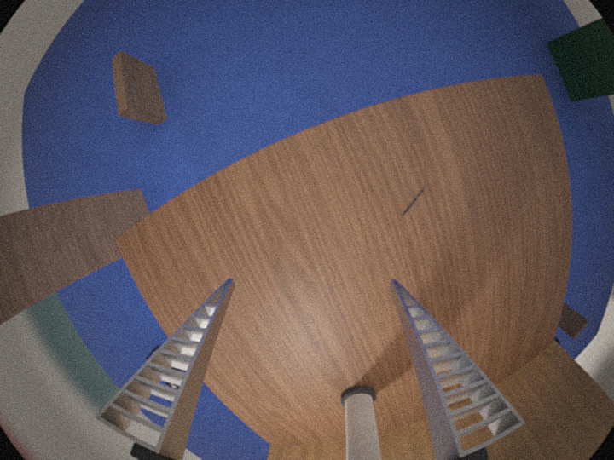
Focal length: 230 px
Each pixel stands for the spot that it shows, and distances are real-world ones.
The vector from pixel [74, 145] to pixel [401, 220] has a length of 288.4 cm.
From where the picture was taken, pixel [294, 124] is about 121.0 cm away.
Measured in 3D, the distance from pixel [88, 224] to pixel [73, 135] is 161.6 cm.
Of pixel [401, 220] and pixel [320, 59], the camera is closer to pixel [401, 220].
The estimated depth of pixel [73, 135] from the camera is 131.0 cm.
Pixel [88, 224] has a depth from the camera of 85.3 cm.
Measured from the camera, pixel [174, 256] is 40.7 cm away.
